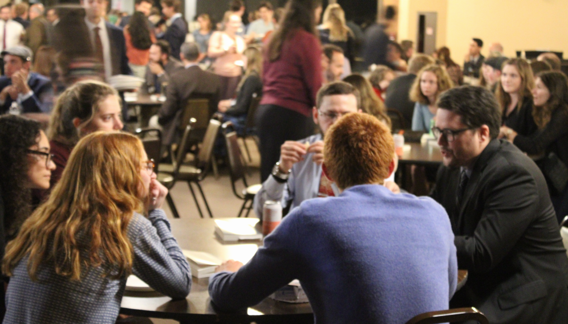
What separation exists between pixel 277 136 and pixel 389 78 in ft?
15.9

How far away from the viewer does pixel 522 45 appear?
2508 centimetres

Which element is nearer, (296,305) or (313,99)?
(296,305)

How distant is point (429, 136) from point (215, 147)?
5.09m

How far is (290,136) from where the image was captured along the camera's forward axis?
8.78 meters

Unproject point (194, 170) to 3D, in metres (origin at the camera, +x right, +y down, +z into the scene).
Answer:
(-0.73, 0.07, 9.51)

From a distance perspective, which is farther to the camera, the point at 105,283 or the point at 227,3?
the point at 227,3

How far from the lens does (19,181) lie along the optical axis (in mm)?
4407

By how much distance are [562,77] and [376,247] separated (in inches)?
260

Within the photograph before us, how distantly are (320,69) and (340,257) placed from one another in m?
5.95

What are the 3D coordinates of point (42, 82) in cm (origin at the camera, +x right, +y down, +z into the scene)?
(-215, -71, 1035)

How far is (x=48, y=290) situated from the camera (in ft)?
10.4

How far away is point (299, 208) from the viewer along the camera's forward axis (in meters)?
2.82

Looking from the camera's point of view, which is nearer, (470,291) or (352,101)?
(470,291)

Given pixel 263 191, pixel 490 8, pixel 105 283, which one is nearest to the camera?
pixel 105 283

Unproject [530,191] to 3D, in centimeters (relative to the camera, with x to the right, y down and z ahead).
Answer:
(86, 10, 405)

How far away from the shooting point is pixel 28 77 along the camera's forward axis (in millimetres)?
10358

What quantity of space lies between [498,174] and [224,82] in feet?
36.6

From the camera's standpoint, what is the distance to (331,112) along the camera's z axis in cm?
565

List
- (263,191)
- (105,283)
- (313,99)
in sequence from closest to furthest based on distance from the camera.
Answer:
(105,283)
(263,191)
(313,99)

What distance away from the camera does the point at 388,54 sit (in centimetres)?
1433

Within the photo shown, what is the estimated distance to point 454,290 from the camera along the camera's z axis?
3240 millimetres

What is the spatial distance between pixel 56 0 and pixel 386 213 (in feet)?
23.6
